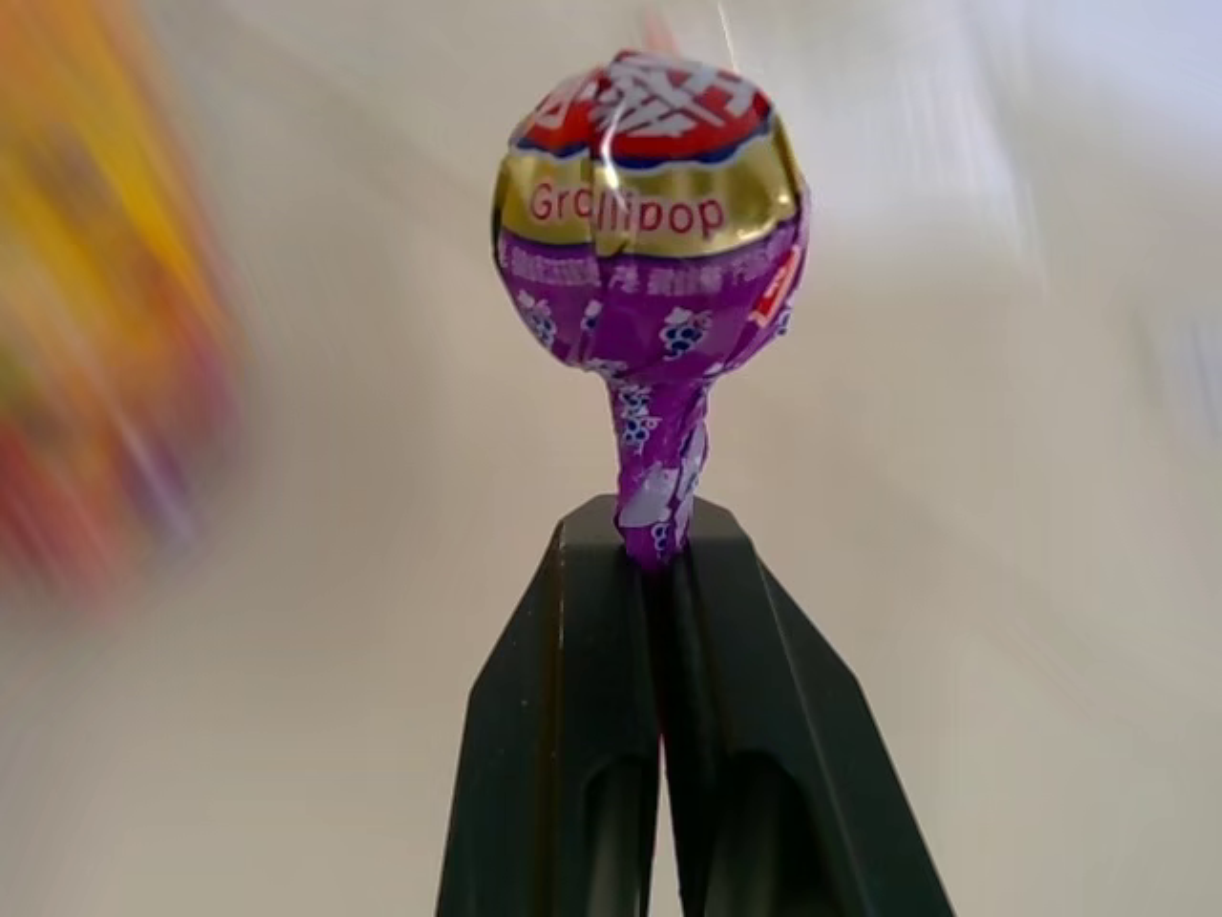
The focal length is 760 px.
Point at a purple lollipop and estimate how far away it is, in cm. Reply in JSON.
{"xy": [650, 228], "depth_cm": 6.3}
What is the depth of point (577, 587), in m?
0.072
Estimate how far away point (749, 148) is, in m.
0.065
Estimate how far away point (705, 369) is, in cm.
6.7
